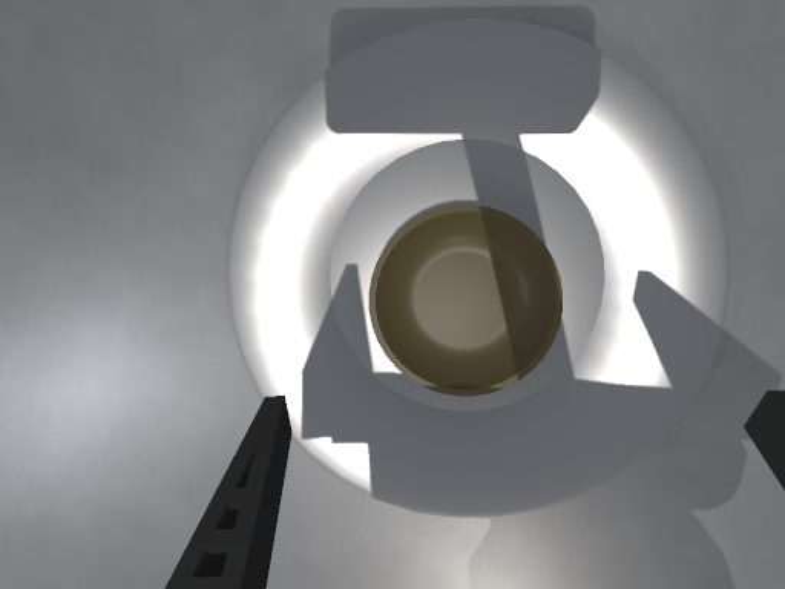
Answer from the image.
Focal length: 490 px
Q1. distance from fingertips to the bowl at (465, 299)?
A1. 12.1 centimeters

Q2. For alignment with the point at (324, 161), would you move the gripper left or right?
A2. left

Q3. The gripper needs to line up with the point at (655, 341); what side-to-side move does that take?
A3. 8.7 centimeters to the right

